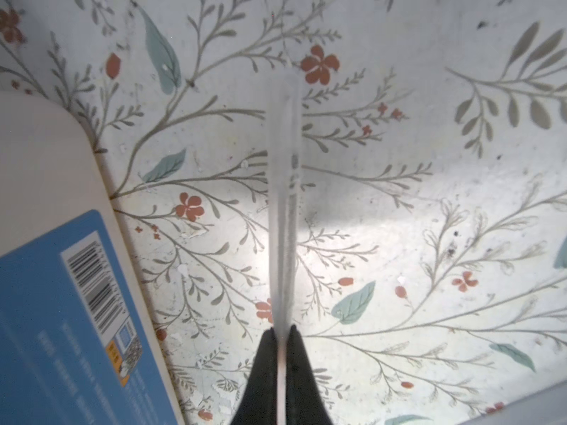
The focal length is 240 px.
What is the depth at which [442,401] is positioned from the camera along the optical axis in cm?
16.2

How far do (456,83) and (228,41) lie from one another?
0.315 ft

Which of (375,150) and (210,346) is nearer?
(375,150)

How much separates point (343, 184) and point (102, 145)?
123 millimetres

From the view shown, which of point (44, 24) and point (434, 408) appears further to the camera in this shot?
point (434, 408)

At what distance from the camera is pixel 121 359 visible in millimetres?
121

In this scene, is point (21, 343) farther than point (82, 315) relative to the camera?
No

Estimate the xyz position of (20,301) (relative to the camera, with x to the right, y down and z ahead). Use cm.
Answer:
(-8.7, 2.8, 7.8)

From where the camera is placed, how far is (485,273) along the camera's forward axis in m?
0.127

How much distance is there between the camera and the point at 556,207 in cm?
11.1

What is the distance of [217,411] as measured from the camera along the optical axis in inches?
7.39

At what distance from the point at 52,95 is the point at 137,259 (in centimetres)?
8.8

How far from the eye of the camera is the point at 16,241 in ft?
0.258

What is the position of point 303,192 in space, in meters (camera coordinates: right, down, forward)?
(0.010, -0.009, 0.120)

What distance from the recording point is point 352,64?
0.321 feet

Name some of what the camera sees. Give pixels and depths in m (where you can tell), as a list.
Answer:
- bench [470, 220]: 0.117 m
- thin glass rod [282, 184]

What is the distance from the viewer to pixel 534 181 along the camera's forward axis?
0.355ft

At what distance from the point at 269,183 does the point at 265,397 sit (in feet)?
0.266
